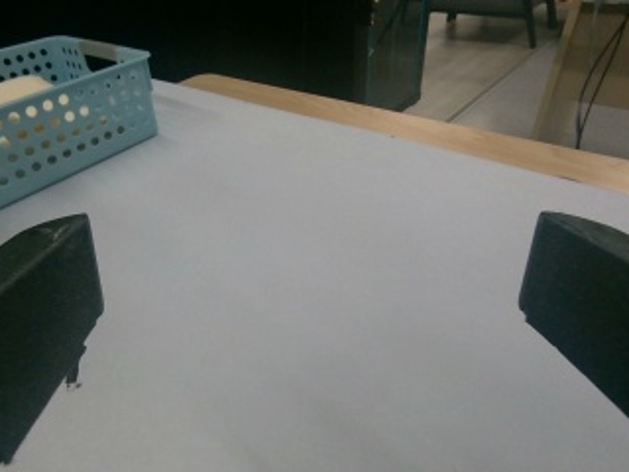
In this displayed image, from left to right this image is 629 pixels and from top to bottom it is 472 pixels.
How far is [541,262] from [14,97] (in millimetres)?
524

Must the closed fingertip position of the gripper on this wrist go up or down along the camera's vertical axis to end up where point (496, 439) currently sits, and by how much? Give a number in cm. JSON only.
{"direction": "down", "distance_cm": 8.3}

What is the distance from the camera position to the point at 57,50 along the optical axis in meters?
0.51

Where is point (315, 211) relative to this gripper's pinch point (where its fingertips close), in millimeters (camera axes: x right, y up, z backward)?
(0, 26, -225)

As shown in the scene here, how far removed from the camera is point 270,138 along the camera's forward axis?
44.0cm

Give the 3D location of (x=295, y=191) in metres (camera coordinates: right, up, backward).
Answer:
(-0.016, 0.037, -0.360)

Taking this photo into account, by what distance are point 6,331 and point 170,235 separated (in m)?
0.27

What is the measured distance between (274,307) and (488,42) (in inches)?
135.71

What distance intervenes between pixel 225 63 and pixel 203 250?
4.174 ft

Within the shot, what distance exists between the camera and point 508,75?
2.55m

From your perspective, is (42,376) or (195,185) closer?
(42,376)

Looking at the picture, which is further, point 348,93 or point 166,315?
point 348,93

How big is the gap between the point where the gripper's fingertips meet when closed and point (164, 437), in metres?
0.14

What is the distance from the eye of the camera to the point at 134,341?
240 mm

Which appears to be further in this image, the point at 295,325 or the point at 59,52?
the point at 59,52

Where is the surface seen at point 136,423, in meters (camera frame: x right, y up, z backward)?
(-0.087, -0.091, -0.201)

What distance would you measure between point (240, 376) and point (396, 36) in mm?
1828

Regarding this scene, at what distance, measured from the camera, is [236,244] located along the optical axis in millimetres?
308

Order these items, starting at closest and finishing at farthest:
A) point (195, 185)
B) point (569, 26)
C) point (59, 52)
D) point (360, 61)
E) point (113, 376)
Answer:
point (113, 376), point (195, 185), point (59, 52), point (569, 26), point (360, 61)

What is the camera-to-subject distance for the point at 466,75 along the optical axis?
2.59 m

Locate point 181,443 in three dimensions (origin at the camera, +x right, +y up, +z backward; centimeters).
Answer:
(-6.2, -9.7, -19.4)

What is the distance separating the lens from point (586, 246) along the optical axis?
0.08 m

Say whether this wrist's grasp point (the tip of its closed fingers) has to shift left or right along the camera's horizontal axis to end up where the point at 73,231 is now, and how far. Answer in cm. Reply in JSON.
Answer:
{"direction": "left", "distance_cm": 4.5}

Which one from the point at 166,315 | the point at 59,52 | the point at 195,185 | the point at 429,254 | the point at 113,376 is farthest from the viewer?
the point at 59,52

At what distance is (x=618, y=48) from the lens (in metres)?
1.23

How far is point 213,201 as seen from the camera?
1.155ft

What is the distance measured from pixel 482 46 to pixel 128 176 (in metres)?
3.24
